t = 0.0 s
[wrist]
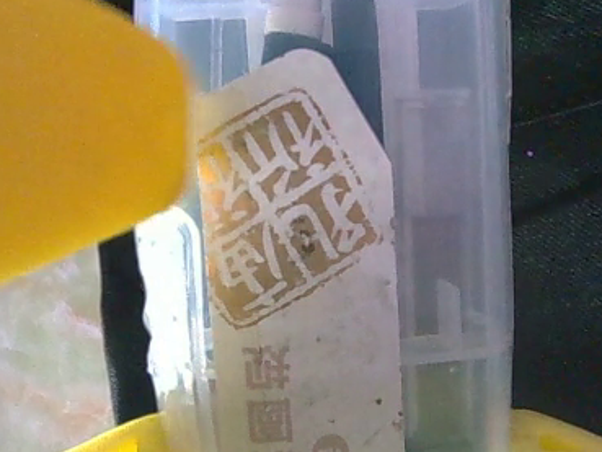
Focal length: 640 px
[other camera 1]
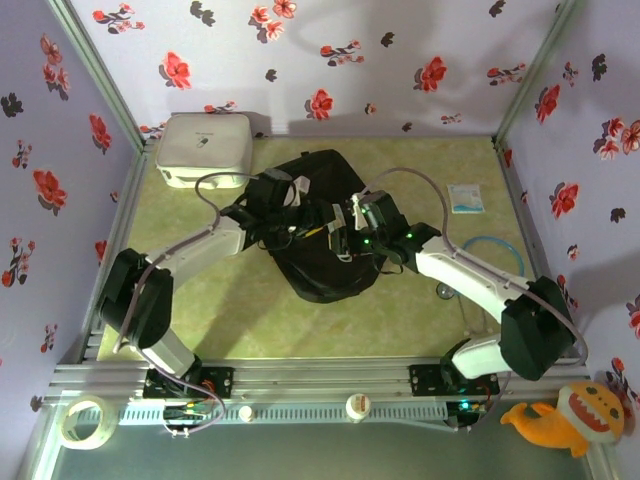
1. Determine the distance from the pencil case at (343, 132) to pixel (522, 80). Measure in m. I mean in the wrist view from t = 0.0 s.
Around 0.108 m.
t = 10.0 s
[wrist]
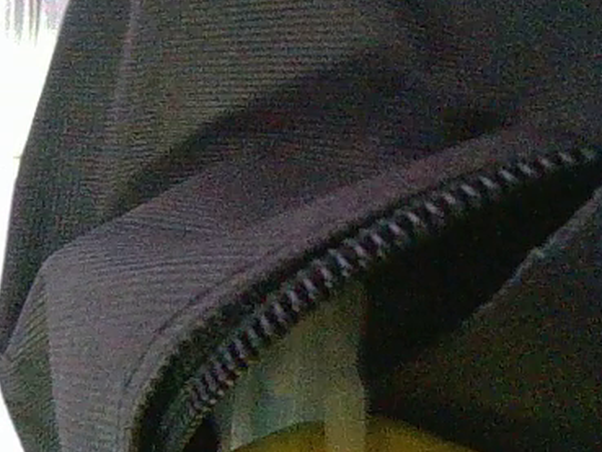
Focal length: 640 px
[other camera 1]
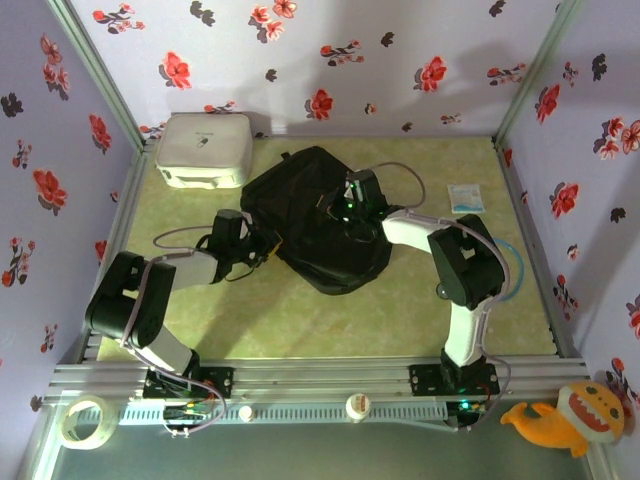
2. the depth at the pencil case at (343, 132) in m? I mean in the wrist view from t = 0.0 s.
Close to 0.073 m.
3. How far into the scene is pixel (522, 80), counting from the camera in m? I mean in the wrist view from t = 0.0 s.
0.163 m or so.
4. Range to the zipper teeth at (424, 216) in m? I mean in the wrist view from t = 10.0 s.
It's roughly 0.076 m from the lens.
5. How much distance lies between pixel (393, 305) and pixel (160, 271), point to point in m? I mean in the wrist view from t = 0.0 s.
0.028 m
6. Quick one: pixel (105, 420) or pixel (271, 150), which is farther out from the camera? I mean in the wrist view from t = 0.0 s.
My answer is pixel (105, 420).
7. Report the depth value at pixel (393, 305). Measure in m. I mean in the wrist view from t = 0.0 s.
0.075 m.
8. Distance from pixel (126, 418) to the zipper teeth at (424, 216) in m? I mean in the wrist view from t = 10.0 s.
The distance is about 0.046 m.
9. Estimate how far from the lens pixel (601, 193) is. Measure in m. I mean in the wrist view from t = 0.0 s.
The depth is 0.154 m.
